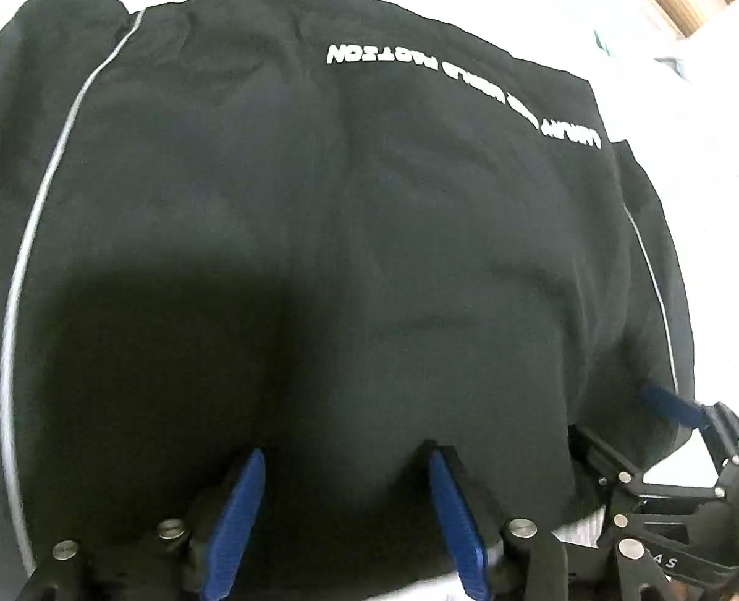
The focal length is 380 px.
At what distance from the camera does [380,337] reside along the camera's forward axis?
13.4 cm

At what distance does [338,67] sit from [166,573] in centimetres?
20.9

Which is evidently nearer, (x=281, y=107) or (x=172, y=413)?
(x=172, y=413)

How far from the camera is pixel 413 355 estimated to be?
0.14 m

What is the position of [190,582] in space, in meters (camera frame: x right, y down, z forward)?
(-0.035, 0.054, 0.054)

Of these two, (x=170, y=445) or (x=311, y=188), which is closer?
(x=170, y=445)

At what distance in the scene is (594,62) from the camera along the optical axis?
43.4cm

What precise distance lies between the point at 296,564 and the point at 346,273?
0.343 ft

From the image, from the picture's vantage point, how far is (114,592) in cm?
4.9

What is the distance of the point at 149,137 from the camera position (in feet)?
0.42

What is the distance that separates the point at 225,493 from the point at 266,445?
0.107 ft

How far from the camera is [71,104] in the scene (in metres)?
0.12

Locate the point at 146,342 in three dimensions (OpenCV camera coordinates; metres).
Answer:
(-0.073, 0.012, 0.110)

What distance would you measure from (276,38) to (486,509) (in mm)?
219

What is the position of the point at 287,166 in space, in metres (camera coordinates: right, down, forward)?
(-0.032, -0.055, 0.145)

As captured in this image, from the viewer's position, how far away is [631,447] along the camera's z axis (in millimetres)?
166

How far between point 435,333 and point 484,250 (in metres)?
0.05

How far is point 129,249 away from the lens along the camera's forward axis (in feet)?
0.38

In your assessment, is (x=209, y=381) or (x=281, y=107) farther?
(x=281, y=107)

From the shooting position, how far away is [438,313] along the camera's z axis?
146mm

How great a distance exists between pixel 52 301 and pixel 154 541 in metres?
0.09
